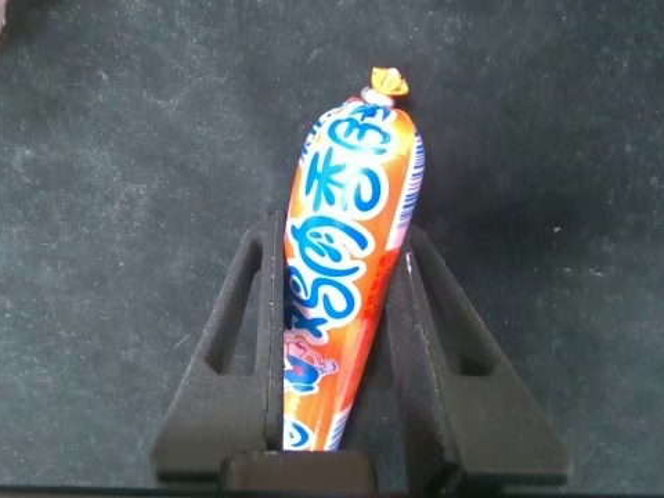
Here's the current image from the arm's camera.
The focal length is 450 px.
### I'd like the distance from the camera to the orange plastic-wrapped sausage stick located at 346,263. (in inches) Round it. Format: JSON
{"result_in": 4}

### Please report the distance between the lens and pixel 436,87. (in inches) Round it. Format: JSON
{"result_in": 4}

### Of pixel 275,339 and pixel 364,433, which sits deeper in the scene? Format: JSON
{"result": "pixel 364,433"}

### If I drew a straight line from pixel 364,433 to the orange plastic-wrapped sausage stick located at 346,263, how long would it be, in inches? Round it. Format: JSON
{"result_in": 3}

